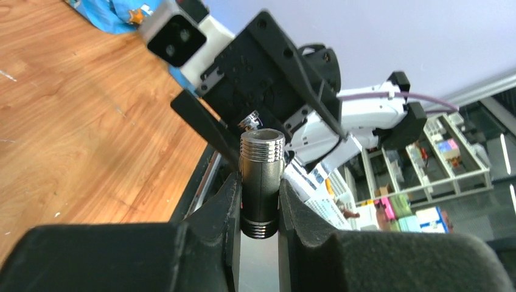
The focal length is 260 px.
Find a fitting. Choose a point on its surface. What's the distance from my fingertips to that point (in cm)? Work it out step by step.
Where the fingertips would meet: at (261, 181), depth ≈ 14.9 cm
Fitting: at (262, 152), depth ≈ 11.2 cm
Ahead = object depth − fingertip depth = 11.2 − 14.9 = -3.7 cm
Right of the fingertips ≈ 0.1 cm
Down from the fingertips ≈ -1.7 cm
Total distance = √(ahead² + right² + down²) = √((-3.7)² + 0.1² + (-1.7)²) = 4.1 cm
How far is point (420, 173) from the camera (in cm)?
417.6
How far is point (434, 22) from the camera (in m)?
0.619
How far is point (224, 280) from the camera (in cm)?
8.0
